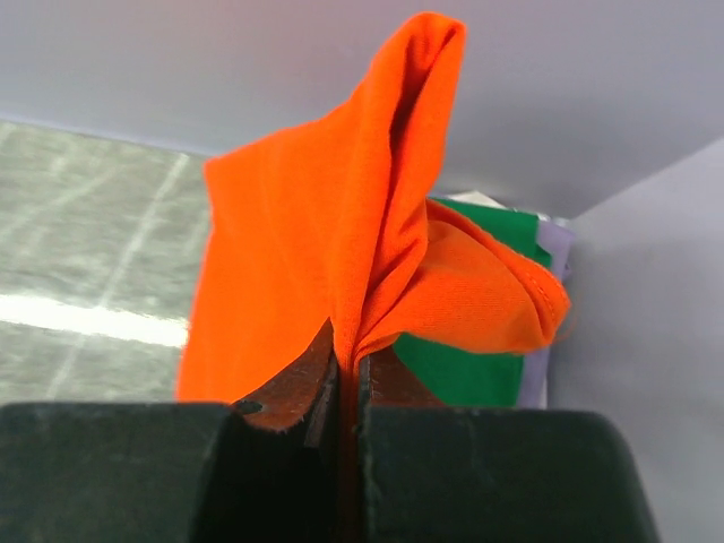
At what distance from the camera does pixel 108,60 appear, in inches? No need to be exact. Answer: 11 in
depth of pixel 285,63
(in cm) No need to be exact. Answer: 25 cm
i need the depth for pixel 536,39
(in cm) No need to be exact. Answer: 20 cm
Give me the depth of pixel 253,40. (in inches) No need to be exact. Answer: 9 in
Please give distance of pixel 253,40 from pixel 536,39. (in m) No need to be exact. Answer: 0.14 m
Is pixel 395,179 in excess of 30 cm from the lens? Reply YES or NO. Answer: NO
